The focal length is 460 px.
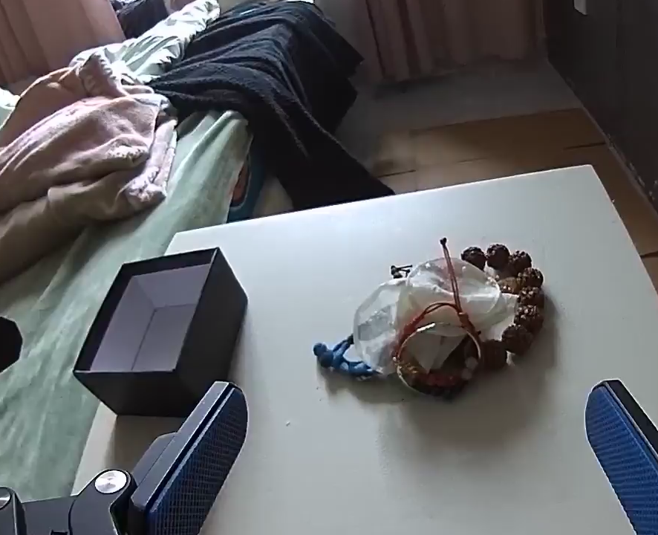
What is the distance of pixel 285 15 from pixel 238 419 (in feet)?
4.076

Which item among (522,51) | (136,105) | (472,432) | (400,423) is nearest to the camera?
(472,432)

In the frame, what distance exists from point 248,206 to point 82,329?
1.390ft

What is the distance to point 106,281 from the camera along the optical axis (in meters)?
0.478

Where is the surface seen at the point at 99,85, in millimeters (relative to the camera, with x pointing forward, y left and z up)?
(707, 427, 318)

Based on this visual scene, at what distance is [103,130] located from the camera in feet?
2.000

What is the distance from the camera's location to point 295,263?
0.398 metres

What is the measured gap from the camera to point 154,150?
650 mm

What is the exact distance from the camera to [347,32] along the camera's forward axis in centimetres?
152.4

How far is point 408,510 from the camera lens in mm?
222

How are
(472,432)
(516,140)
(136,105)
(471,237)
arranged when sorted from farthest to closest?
(516,140) → (136,105) → (471,237) → (472,432)

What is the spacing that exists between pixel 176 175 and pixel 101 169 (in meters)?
0.112

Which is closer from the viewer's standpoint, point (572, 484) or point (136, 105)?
point (572, 484)

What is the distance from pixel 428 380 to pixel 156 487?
210mm

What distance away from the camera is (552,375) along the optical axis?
0.246 metres

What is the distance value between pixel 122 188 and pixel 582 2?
124.9 centimetres

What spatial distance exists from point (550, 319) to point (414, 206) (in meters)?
0.170

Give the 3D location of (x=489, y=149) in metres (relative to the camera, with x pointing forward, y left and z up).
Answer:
(1.199, -0.441, 0.333)

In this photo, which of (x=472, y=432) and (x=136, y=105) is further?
(x=136, y=105)

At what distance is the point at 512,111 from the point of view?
1.309 meters

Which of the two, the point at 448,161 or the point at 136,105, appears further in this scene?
the point at 448,161

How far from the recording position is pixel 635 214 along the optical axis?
85.7cm

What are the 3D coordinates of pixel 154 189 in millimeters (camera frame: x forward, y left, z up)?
(579, 238, 102)
